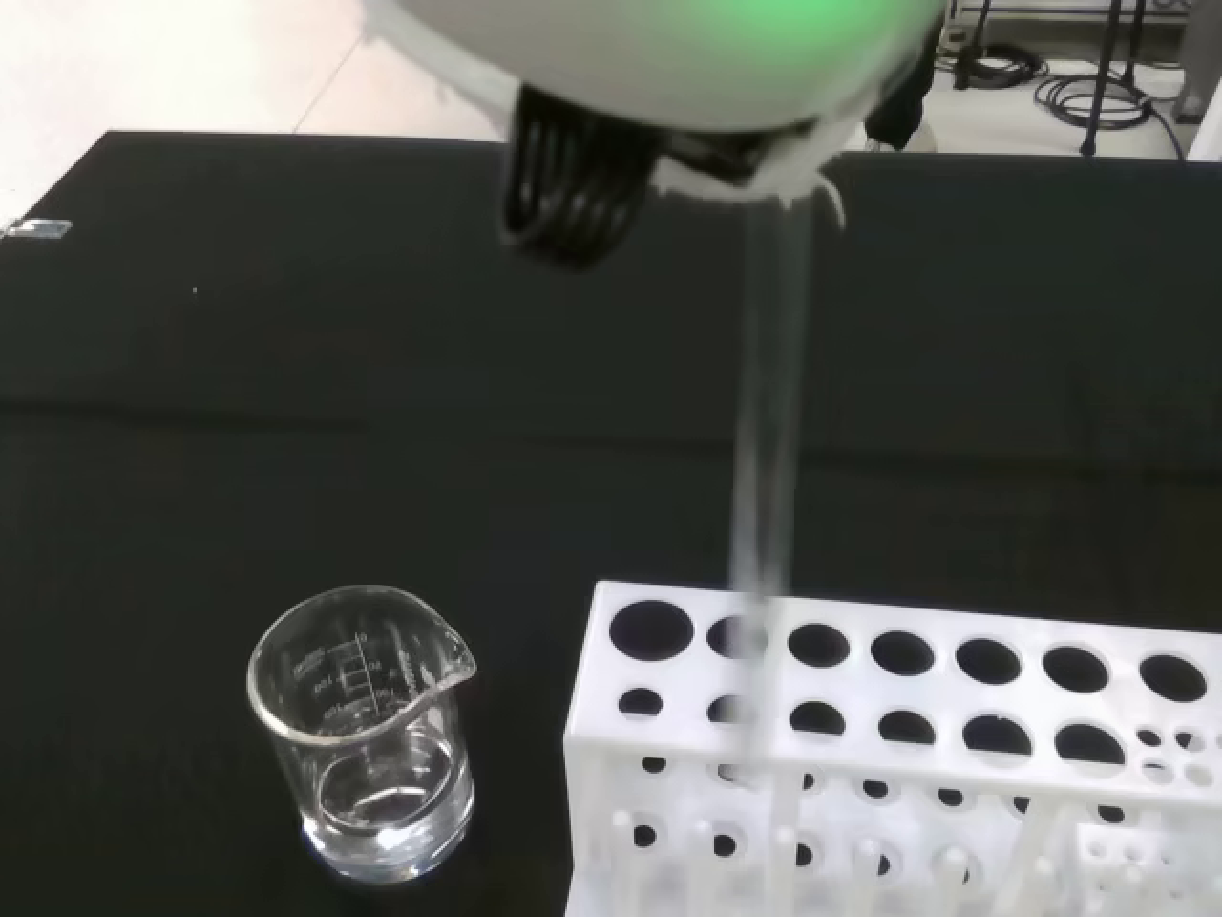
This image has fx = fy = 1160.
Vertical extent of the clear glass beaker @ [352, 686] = 3.9 inches
